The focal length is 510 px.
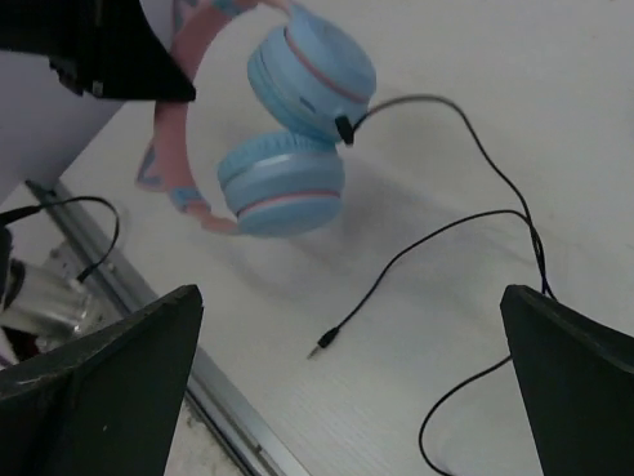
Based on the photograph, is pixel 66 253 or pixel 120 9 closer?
pixel 120 9

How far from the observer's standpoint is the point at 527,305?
0.412 feet

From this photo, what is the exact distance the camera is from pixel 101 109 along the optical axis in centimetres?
80.2

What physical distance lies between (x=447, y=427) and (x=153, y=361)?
0.938ft

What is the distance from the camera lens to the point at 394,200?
0.456 m

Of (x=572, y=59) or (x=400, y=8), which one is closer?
(x=572, y=59)

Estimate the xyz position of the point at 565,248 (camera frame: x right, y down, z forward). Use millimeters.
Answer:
(184, 8, 362)

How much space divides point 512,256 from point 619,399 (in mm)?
314

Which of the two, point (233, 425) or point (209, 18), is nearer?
point (209, 18)

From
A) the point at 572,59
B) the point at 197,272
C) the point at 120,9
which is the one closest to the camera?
the point at 120,9

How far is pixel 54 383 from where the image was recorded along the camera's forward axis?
8.5 centimetres

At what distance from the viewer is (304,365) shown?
430 millimetres

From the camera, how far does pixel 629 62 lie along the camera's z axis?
1.304ft

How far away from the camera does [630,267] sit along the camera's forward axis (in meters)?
0.334

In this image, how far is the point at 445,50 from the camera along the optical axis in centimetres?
50.4

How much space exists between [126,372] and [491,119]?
0.411 meters

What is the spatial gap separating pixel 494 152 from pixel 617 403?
373 mm

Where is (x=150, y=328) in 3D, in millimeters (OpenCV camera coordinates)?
(-37, 20, 118)

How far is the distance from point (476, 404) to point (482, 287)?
8.6 centimetres

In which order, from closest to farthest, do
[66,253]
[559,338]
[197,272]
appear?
[559,338]
[197,272]
[66,253]

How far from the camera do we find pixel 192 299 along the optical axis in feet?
0.484

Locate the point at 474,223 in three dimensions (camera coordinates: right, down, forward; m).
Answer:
(0.130, -0.012, 0.407)

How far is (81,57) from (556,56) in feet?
1.275
